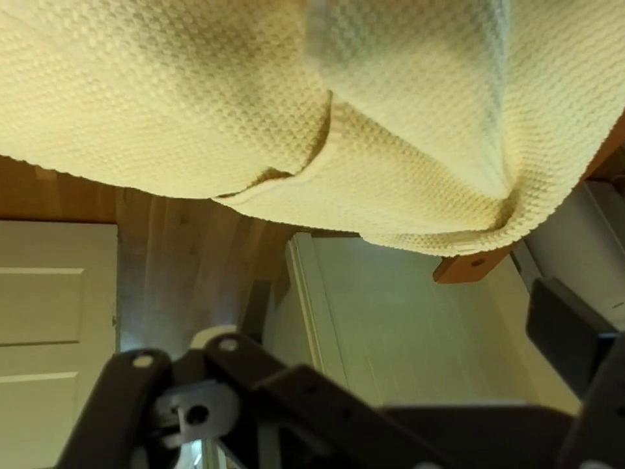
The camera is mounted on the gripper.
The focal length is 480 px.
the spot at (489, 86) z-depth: 8.1 in
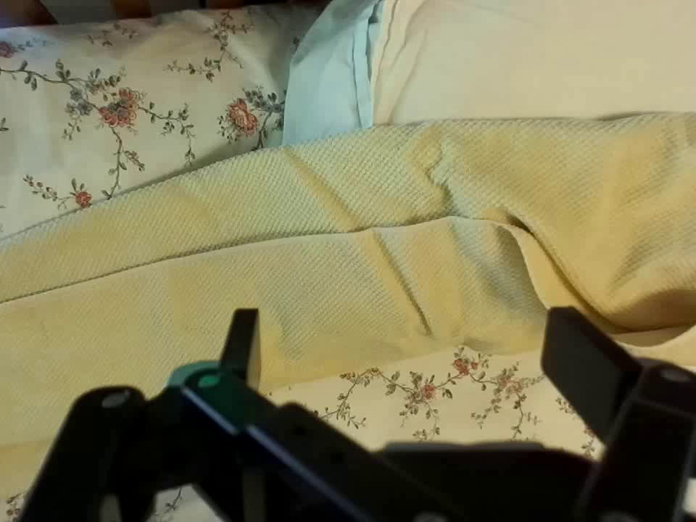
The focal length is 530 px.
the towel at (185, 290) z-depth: 21.8 in
